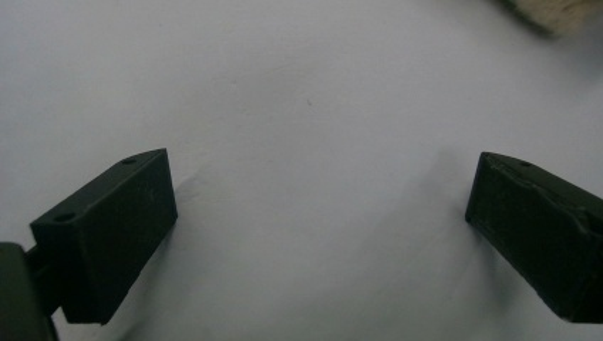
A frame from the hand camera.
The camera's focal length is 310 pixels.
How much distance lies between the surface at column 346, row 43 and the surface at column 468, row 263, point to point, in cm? 9.4 cm
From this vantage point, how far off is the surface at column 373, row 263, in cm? 9.3 cm
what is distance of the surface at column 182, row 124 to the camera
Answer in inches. 4.4 in
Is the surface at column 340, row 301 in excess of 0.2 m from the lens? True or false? false
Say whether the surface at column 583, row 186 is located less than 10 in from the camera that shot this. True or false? true
